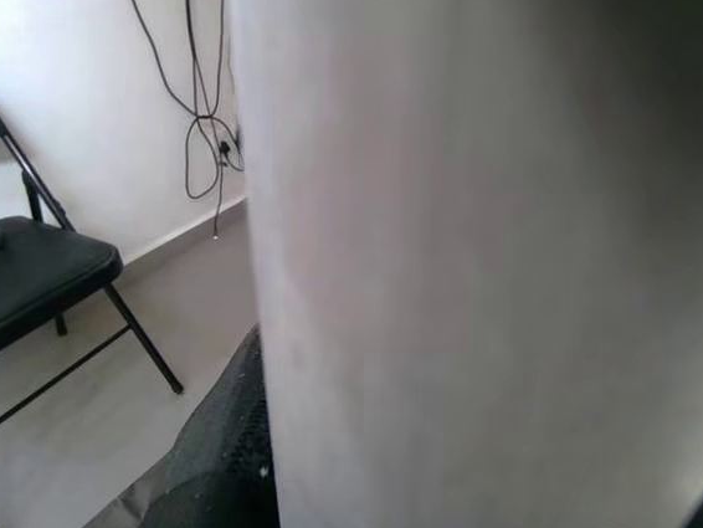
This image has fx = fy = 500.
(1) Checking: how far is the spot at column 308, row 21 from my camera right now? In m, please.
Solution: approx. 0.063 metres
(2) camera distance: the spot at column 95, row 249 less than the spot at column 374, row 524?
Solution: nope
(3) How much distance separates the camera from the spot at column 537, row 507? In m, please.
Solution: approx. 0.064 metres
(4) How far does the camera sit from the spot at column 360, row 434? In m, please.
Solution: approx. 0.067 metres
